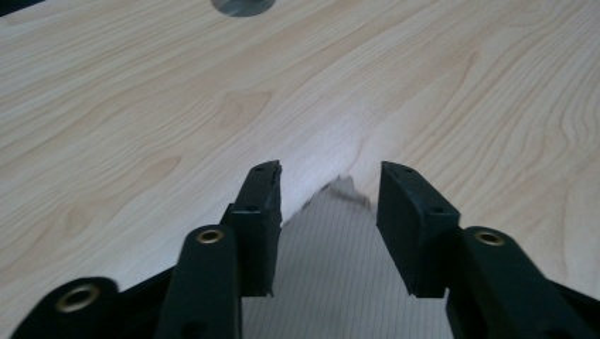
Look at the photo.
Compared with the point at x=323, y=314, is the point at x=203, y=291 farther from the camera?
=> Nope.
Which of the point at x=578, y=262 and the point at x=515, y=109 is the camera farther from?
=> Probably the point at x=515, y=109.
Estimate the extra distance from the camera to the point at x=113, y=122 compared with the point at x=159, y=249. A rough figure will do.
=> Looks like 3 cm.
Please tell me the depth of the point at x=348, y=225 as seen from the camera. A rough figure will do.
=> I'd estimate 15 cm.
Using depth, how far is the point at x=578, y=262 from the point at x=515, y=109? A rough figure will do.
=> Best guess: 9 cm.
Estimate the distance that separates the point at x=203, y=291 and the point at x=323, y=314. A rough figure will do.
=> Around 9 cm, point to point.
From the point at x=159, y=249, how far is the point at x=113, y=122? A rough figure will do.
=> Somewhere around 8 cm.
